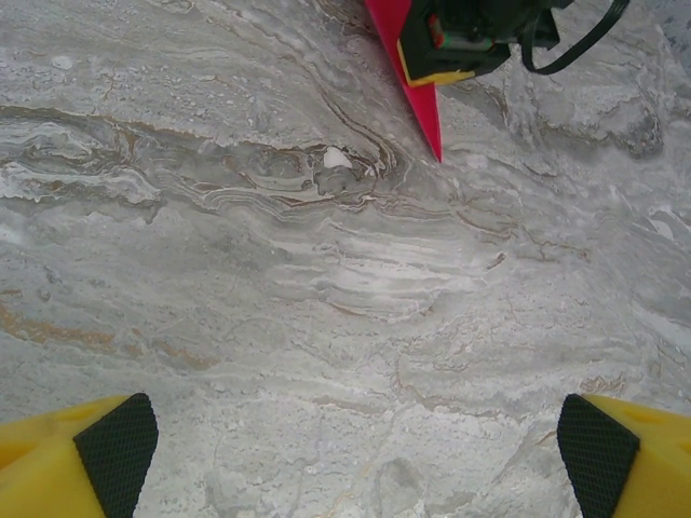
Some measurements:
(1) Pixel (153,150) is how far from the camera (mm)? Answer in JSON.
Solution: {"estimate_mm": 259}
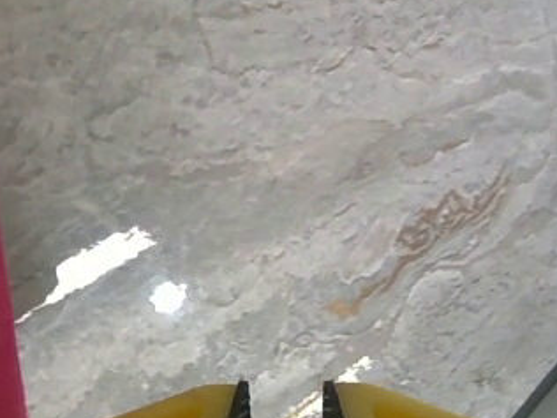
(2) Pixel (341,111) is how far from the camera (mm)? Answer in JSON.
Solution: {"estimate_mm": 152}
